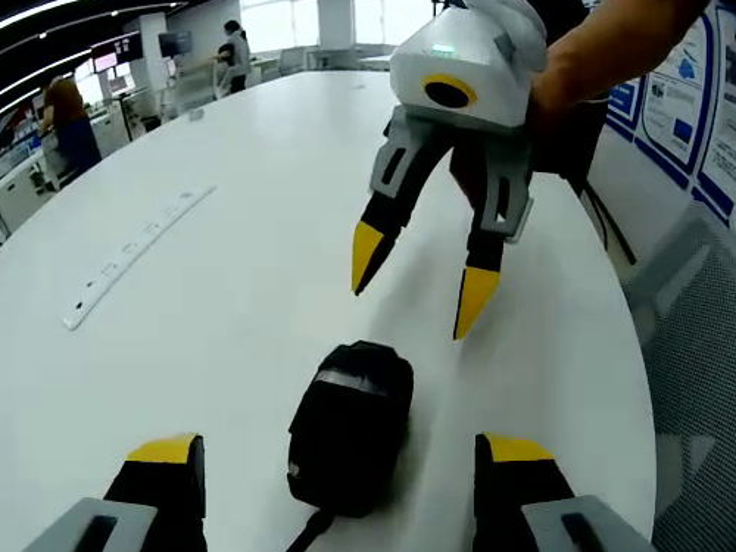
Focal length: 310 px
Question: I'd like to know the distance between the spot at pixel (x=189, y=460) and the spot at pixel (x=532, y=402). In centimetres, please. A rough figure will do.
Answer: 22

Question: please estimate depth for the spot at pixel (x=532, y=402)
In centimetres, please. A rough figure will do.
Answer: 19

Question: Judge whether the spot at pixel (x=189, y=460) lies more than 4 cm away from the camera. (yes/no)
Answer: yes

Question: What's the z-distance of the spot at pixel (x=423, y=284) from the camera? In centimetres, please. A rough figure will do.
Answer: 28

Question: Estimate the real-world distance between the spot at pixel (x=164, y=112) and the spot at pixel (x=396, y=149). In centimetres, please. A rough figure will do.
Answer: 427

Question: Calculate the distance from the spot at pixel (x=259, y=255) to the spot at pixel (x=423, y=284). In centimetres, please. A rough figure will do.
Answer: 16

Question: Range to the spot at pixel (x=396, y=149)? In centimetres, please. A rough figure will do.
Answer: 20

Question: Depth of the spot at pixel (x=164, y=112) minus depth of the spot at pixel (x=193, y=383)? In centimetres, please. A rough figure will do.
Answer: 275

